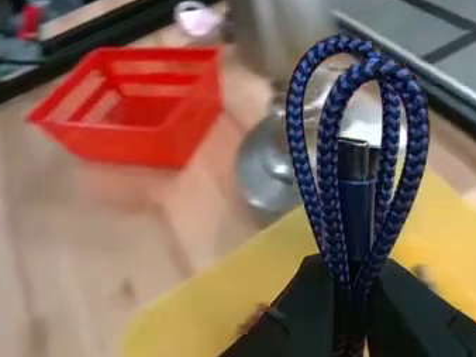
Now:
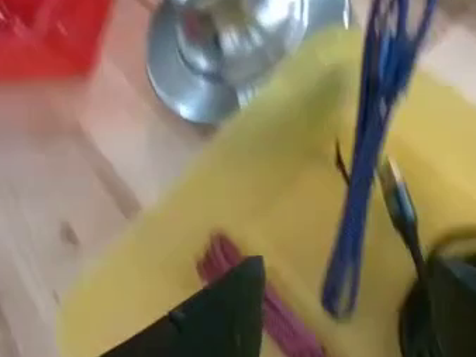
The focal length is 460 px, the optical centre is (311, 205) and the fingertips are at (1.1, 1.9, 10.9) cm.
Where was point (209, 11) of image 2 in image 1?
[298, 133]
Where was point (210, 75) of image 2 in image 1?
[286, 180]
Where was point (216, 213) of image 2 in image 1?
[258, 286]
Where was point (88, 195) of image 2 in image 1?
[153, 260]
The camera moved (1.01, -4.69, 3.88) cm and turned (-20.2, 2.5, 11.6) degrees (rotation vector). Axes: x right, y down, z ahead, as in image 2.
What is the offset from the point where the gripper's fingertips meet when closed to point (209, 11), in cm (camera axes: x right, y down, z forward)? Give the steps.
Match in image 1: (298, 133)
Lens distortion: small
Corrected for the turn = (298, 133) rotated by (20.2, -2.5, -11.6) degrees = (241, -43)
Parallax in y = -43 - 11 = -54 px
Pixels from centre = -43 - 205 = -248 px
Depth = (focal length × move down - pixels from centre × move ahead) / parallax = (460 × (-4.69) - (-248) × 3.88) / (-54) = (-2157.4 - (-962.24)) / (-54) = -1195.16 / (-54) = 22.1 cm
Right of the camera = (x - centre x) × depth / focal length = (209 - 311) × 22.1 / 460 = -4.9 cm
Down from the camera = (y - centre y) × depth / focal length = (11 - 205) × 22.1 / 460 = -9.3 cm
Offset = (right, down, depth) - fingertips = (-4.9, -9.3, 22.1) - (1.1, 1.9, 10.9) = (-6.0, -11.2, 11.2) cm
Between the fingers? no
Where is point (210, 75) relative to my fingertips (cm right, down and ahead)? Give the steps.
Match in image 1: (286, 180)
Lens distortion: small
Corrected for the turn = (286, 180) rotated by (20.2, -2.5, -11.6) degrees = (240, 16)
Parallax in y = 16 - 75 = -59 px
Pixels from centre = 16 - 205 = -189 px
Depth = (focal length × move down - pixels from centre × move ahead) / parallax = (460 × (-4.69) - (-189) × 3.88) / (-59) = (-2157.4 - (-733.32)) / (-59) = -1424.08 / (-59) = 24.1 cm
Right of the camera = (x - centre x) × depth / focal length = (210 - 311) × 24.1 / 460 = -5.3 cm
Down from the camera = (y - centre y) × depth / focal length = (75 - 205) × 24.1 / 460 = -6.8 cm
Offset = (right, down, depth) - fingertips = (-5.3, -6.8, 24.1) - (1.1, 1.9, 10.9) = (-6.4, -8.7, 13.2) cm
Between the fingers? no
